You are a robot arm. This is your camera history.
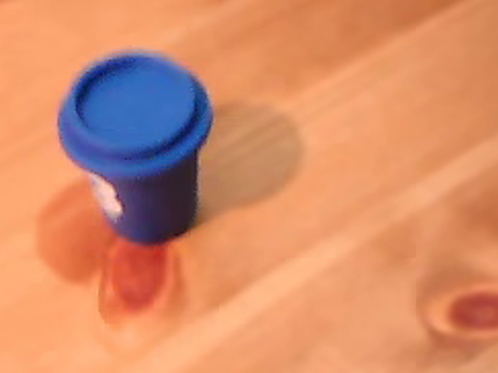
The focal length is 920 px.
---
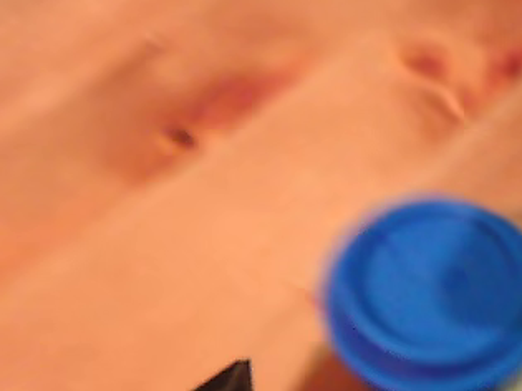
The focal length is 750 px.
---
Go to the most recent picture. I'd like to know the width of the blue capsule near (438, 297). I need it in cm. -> 3.4
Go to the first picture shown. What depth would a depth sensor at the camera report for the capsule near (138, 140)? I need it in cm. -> 21.3
